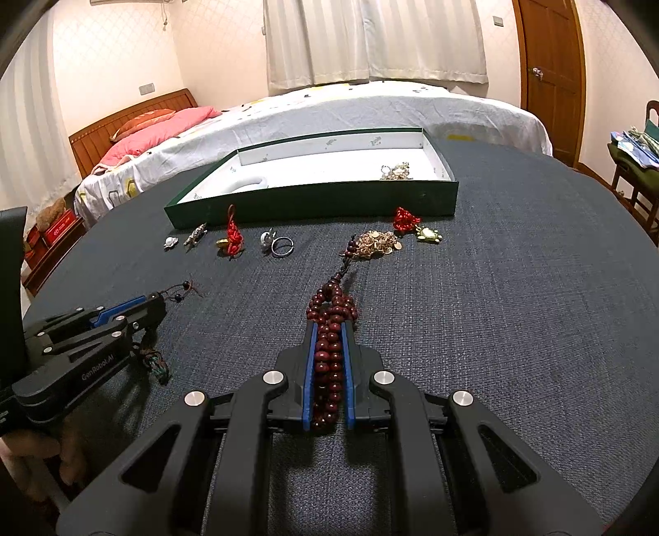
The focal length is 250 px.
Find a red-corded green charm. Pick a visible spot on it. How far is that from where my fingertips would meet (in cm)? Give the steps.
Where the fingertips would meet: at (331, 336), depth ≈ 12.9 cm
Red-corded green charm: at (416, 224), depth ≈ 19.8 cm
Ahead = object depth − fingertip depth = 19.8 − 12.9 = 6.9 cm
Right of the fingertips ≈ 7.0 cm
Down from the fingertips ≈ -7.0 cm
Total distance = √(ahead² + right² + down²) = √(6.9² + 7.0² + (-7.0)²) = 12.1 cm
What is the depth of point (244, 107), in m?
1.42
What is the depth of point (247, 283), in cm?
18.7
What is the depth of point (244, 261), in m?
0.21
